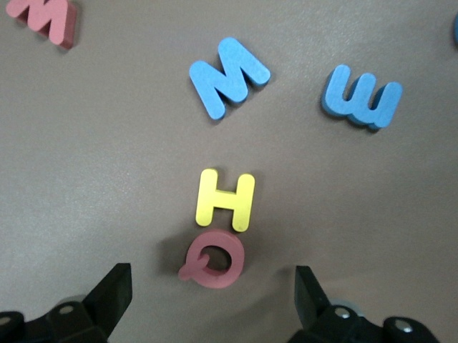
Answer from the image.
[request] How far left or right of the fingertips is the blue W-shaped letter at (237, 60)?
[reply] 1.4 cm right.
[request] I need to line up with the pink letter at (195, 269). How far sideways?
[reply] 1.0 cm left.
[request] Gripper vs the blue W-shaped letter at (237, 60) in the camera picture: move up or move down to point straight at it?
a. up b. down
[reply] a. up
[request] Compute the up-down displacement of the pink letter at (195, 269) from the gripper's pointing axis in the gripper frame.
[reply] 1.0 cm up.
